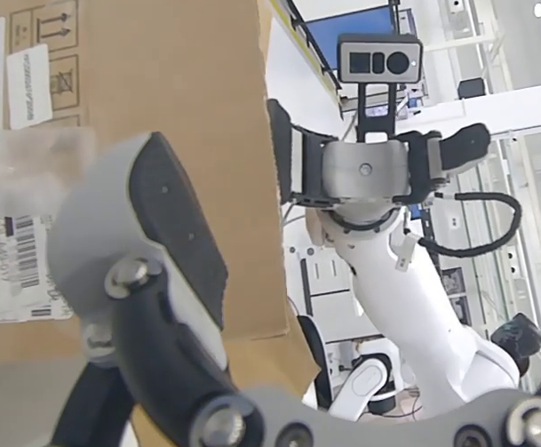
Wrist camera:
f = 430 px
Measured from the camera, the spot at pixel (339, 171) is 0.271m away.
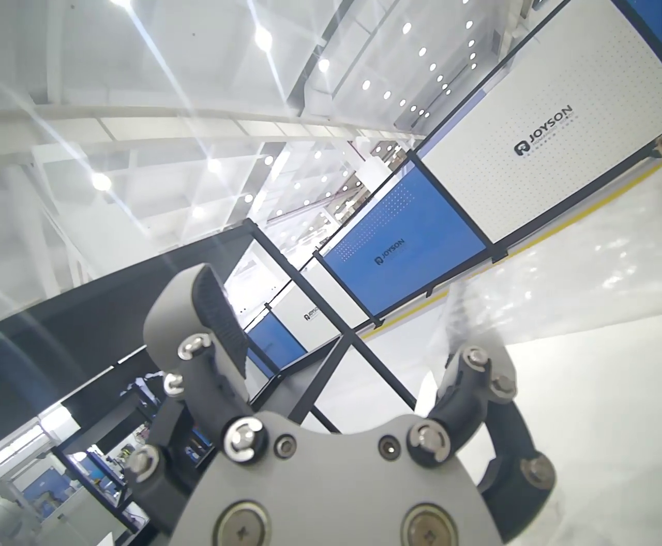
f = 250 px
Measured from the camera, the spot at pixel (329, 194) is 5.394m away.
